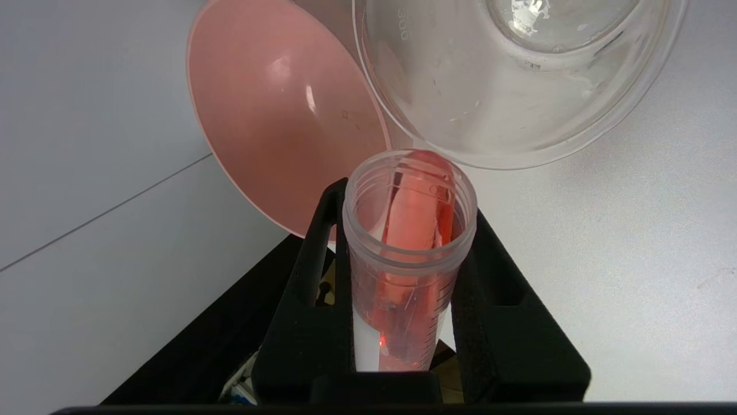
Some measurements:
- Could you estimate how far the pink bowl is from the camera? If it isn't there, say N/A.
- approx. 10.8 in
